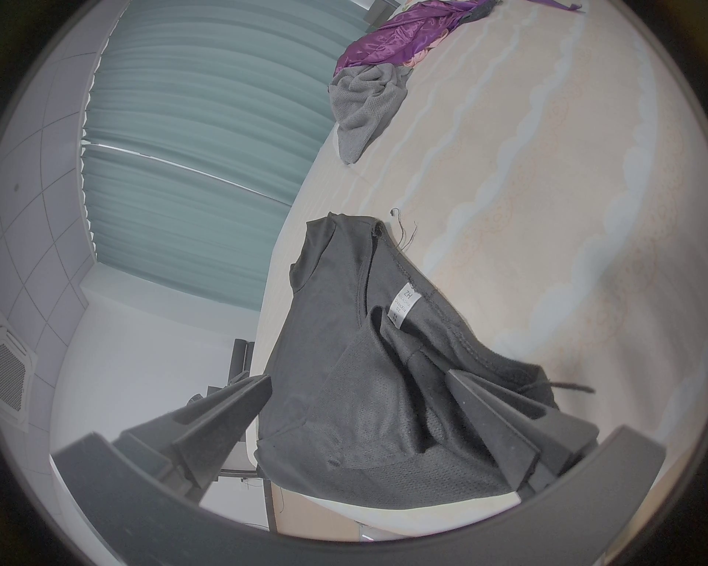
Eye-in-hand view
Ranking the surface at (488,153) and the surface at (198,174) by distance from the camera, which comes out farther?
the surface at (198,174)
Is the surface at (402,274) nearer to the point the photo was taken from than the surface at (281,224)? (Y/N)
Y
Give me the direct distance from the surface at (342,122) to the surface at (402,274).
32.4 cm
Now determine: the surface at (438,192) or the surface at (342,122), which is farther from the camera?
the surface at (342,122)
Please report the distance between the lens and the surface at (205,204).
141.7 cm
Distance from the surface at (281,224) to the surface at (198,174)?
89.1 cm
